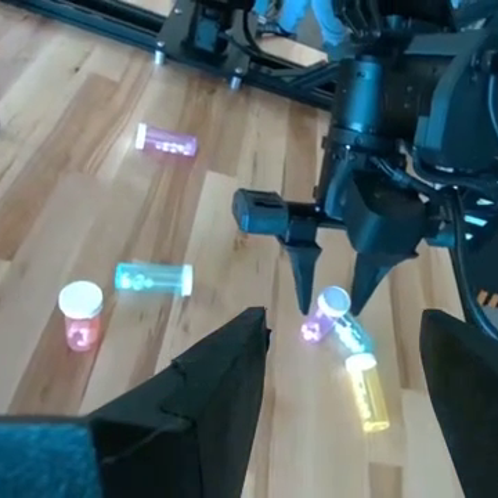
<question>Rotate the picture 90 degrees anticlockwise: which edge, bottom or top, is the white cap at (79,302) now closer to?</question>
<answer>bottom</answer>
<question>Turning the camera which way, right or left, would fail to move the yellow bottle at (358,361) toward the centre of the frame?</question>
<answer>left</answer>
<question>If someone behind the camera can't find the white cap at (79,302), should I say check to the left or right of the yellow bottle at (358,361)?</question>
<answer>left</answer>
